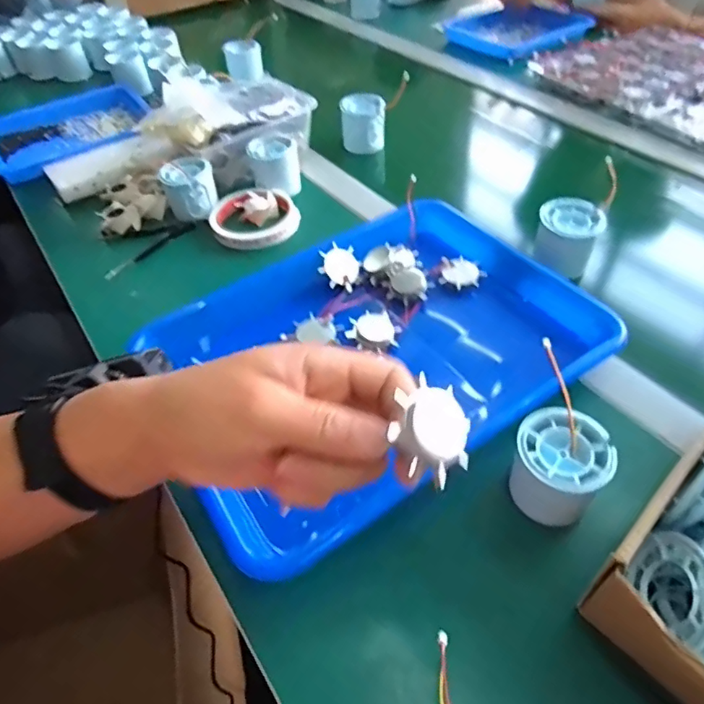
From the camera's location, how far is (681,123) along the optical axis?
649 millimetres

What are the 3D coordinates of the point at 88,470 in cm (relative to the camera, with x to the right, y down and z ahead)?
(-13.2, 6.0, 26.6)

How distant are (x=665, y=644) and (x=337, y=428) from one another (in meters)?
0.173

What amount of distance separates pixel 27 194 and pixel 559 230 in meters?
0.624

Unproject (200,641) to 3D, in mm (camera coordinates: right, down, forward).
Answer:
(-167, 318, 585)

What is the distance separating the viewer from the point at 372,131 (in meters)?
0.663

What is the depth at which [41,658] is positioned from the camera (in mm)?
897

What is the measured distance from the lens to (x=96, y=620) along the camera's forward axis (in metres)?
0.939

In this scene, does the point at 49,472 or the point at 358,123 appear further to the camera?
the point at 358,123

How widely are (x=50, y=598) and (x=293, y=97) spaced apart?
894mm

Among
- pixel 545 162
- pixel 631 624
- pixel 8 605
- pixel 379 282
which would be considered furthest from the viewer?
pixel 545 162

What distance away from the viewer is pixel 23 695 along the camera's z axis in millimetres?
882

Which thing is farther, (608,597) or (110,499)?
(110,499)

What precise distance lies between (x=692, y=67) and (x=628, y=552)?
30.36 inches

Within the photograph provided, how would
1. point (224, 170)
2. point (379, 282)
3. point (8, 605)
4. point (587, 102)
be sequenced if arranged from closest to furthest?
point (379, 282)
point (224, 170)
point (587, 102)
point (8, 605)

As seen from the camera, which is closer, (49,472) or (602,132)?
(49,472)

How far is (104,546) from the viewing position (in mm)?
945

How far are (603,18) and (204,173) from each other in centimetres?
77.8

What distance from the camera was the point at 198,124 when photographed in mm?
573

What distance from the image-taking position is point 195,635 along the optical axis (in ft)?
1.924

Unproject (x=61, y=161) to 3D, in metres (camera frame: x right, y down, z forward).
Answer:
(-0.358, -0.235, 0.656)

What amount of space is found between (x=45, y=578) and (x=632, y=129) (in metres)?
1.130

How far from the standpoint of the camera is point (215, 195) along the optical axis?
1.909ft
